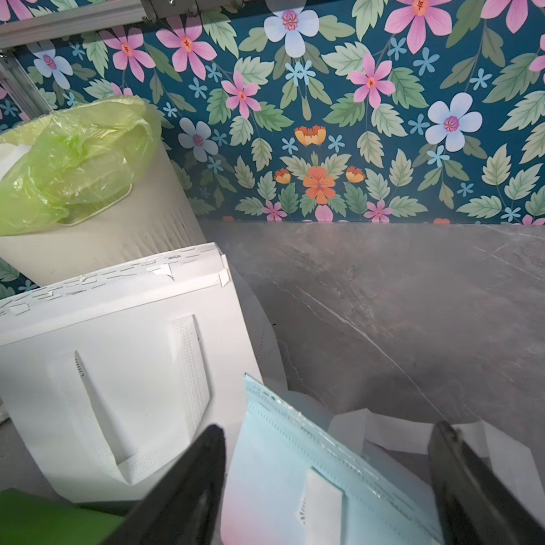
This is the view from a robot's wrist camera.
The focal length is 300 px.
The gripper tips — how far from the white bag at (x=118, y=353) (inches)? 10.7 inches
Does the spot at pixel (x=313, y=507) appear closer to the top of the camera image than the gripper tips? no
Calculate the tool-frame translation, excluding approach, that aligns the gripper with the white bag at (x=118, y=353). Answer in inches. 7.6 inches left, 4.3 inches down
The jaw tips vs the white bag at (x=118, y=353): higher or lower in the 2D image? lower
